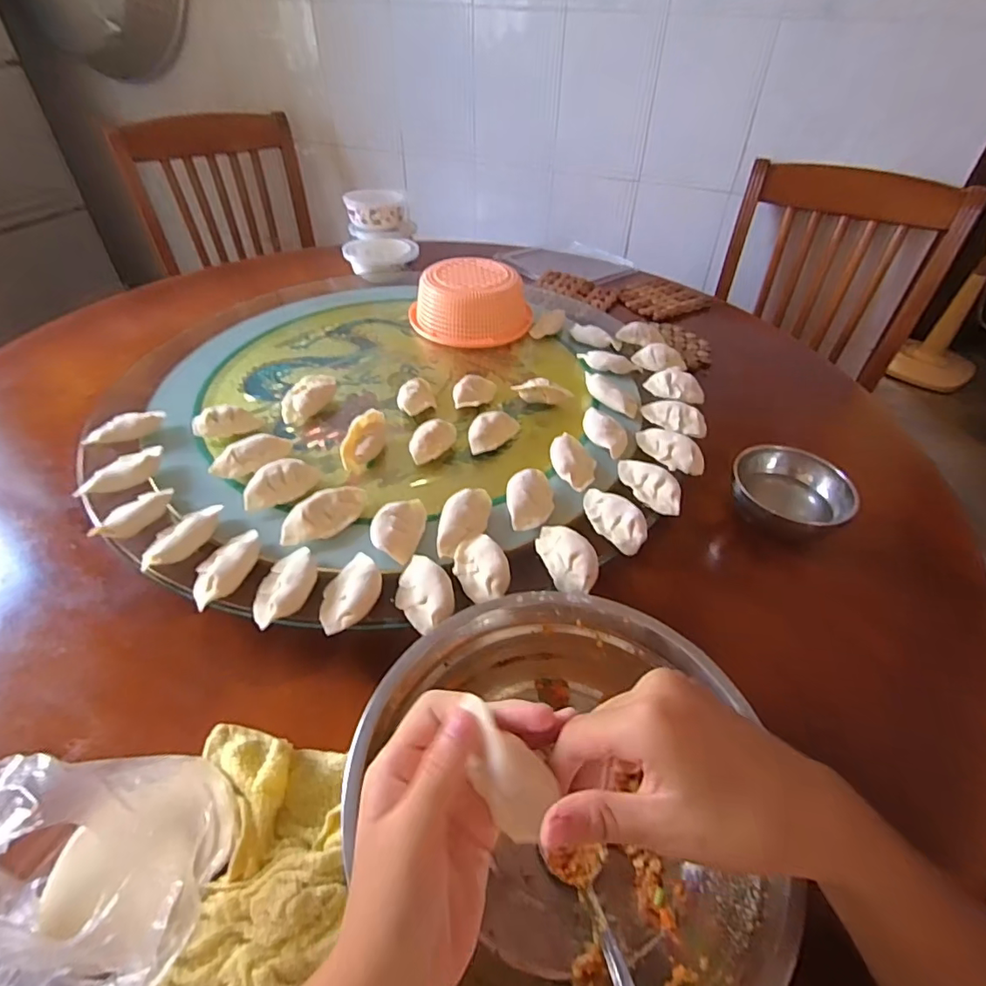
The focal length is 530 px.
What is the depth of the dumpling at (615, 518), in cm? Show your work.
Edges: (584, 493), (645, 542)
True span ≈ 6.8 cm
Span in the image = √((645 − 584)² + (542 − 493)²) = 78 px
Distance from the camera = focal length × true span ÷ span in the image = 530 × 6.8 ÷ 78 = 46.2 cm
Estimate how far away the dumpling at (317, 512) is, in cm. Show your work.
Edges: (282, 523), (365, 504)
True span ≈ 7.3 cm
Span in the image = √((365 − 282)² + (523 − 504)²) = 85 px
Distance from the camera = focal length × true span ÷ span in the image = 530 × 7.3 ÷ 85 = 45.5 cm
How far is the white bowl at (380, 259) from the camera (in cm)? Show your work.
Edges: (341, 252), (419, 252)
True span ≈ 13.7 cm
Span in the image = 419 − 341 = 78 px
Distance from the camera = focal length × true span ÷ span in the image = 530 × 13.7 ÷ 78 = 93.1 cm
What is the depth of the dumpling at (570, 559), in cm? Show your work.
Edges: (551, 526), (587, 594)
True span ≈ 6.3 cm
Span in the image = √((587 − 551)² + (594 − 526)²) = 77 px
Distance from the camera = focal length × true span ÷ span in the image = 530 × 6.3 ÷ 77 = 43.4 cm
